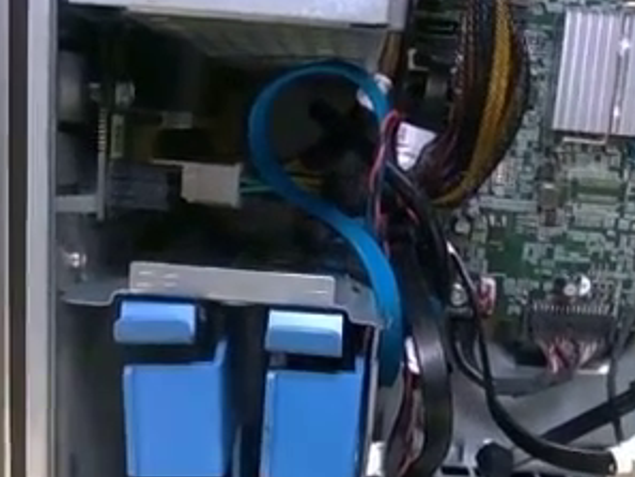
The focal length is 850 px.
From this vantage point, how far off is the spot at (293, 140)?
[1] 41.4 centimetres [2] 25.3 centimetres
[2]
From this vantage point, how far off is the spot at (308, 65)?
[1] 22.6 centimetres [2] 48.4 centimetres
[1]
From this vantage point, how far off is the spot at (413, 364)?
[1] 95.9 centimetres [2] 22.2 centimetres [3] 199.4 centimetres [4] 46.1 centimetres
[2]
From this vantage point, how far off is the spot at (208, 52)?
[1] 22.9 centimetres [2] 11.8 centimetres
[1]
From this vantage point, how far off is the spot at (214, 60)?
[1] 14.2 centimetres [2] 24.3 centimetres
[2]
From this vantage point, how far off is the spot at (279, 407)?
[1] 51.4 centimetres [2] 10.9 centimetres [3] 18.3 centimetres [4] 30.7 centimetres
[3]
